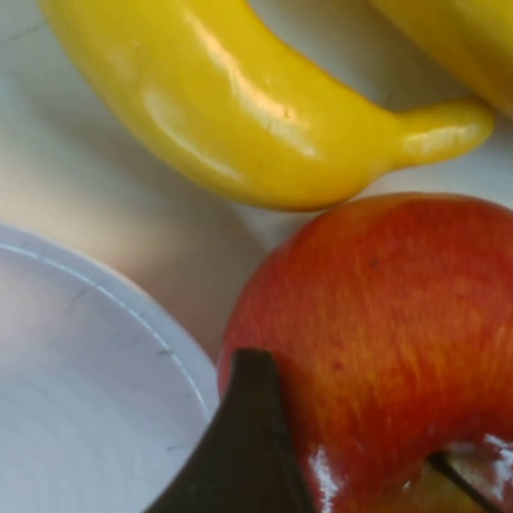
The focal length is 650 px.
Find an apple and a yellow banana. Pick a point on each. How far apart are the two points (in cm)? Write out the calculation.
Apple: at (401, 314), depth ≈ 10.3 cm
Yellow banana: at (230, 106), depth ≈ 12.4 cm
Gap in the image plane ≈ 4.7 cm
Depth gap = 12.4 − 10.3 = 2.1 cm
Total distance = √(gap in the image plane² + depth gap²) = √(4.7² + 2.1²) = 5.1 cm
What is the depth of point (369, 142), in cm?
13.6
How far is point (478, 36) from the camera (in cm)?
12.4
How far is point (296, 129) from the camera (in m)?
0.128
